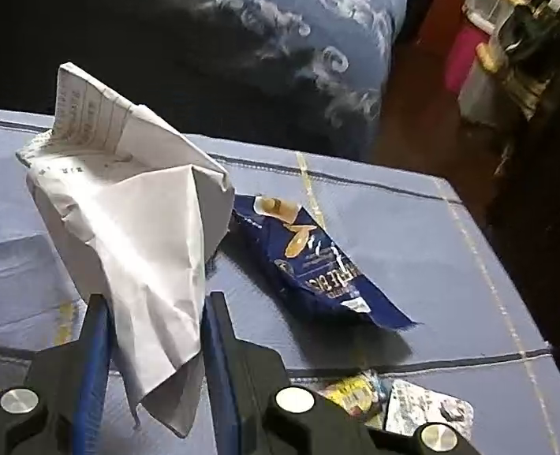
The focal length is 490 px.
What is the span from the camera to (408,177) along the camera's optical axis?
433 millimetres

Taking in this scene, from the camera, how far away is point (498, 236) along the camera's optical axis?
1.417 m

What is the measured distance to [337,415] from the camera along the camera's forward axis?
0.265 feet

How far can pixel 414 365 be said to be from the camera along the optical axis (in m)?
0.277

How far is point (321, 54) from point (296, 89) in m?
0.048

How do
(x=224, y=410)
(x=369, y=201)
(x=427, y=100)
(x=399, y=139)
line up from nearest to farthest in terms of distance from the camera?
(x=224, y=410)
(x=369, y=201)
(x=399, y=139)
(x=427, y=100)

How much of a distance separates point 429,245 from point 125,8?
40.7cm

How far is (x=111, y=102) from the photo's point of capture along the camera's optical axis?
0.454ft

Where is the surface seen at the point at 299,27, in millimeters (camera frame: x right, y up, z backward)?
(29, 215, -499)

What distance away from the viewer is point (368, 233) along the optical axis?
348 mm

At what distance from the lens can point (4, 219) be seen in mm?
224

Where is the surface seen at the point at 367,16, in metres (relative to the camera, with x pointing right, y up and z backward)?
(0.120, 0.253, -0.555)

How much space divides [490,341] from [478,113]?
2.008 meters

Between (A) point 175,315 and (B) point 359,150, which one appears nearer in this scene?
(A) point 175,315

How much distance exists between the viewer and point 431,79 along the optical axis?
95.24 inches

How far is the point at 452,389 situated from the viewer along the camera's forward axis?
0.275m

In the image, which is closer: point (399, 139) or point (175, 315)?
point (175, 315)

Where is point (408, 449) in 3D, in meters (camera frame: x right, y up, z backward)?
(0.026, -0.040, -0.080)

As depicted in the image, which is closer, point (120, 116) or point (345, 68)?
point (120, 116)

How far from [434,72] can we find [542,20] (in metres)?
0.969

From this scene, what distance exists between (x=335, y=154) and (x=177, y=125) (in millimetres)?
190

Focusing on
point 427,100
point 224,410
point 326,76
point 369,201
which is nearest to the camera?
point 224,410

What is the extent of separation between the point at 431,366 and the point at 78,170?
9.34 inches
